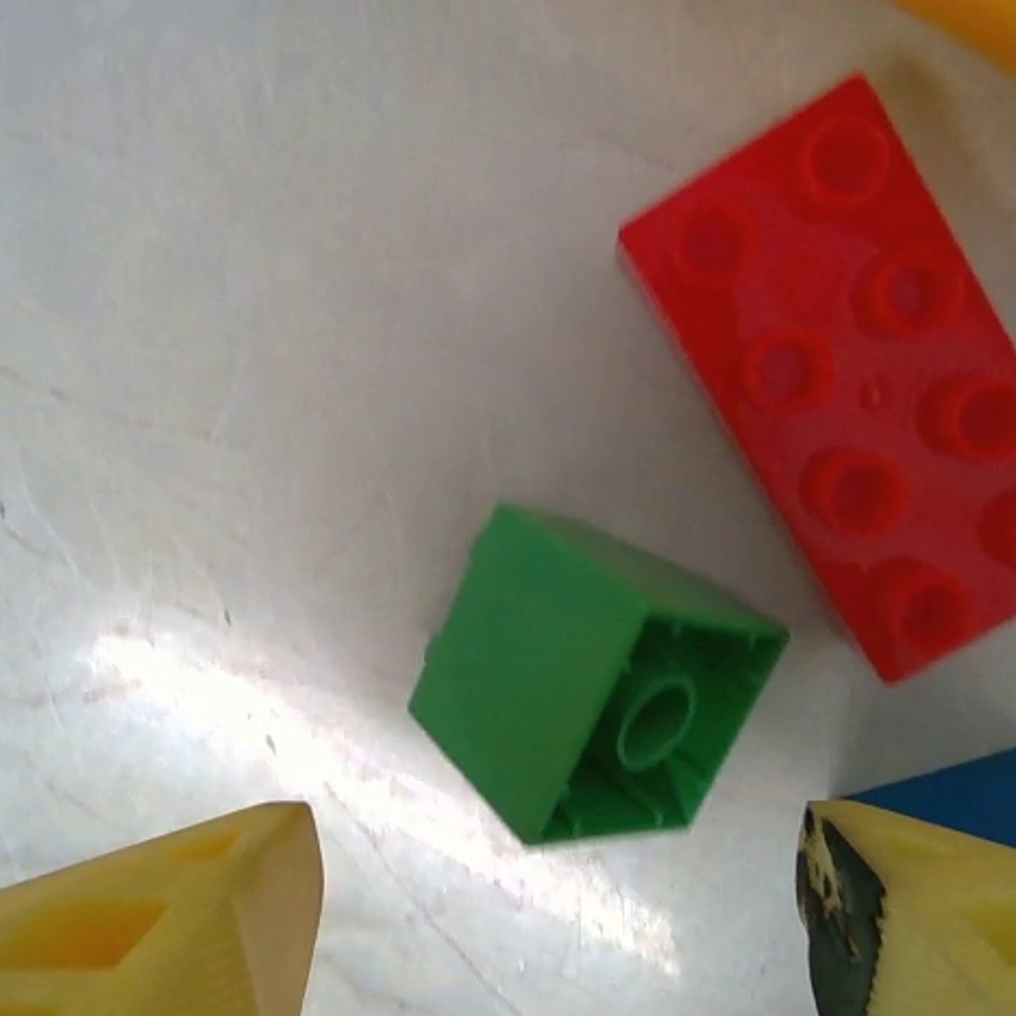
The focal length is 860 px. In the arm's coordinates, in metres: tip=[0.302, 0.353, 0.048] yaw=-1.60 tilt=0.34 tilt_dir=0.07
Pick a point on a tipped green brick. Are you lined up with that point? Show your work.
Tipped green brick: at (588, 677)
Where the gripper would land: (559, 829)
Offset right in the image ≈ 0.003 m
Offset up in the image ≈ 0.018 m
Image right, in the arm's axes = (cos(yaw), sin(yaw)) = (cos(-1.60), sin(-1.60)) = (-0.029, -1.000)
Image up, in the arm's axes = (-sin(yaw), cos(yaw)) = (1.000, -0.029)
Move = offset right * image right + offset up * image up = 0.003 * (-0.029, -1.000) + 0.018 * (1.000, -0.029) = (0.018, -0.004) m
Goal = tip + move = (0.302, 0.353) + (0.018, -0.004) = (0.320, 0.349) m
Distance to move = sqrt(0.018^2 + (-0.004)^2) = 0.018 m
Lined up (within 0.02 m)? 0.018 < 0.02, so yes
